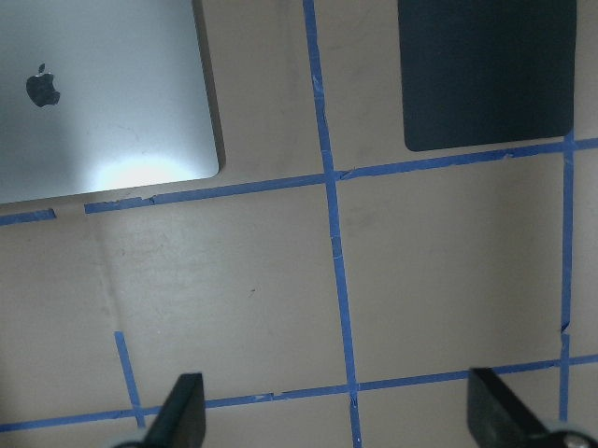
depth of the spot at pixel 86,147:
417 mm.
the spot at pixel 78,152 distance from the spot at pixel 407,232:
336 mm.
lens-to-spot at pixel 407,232 distance:
446 mm.
distance from the spot at pixel 86,147 to the spot at pixel 432,168:
338 mm.
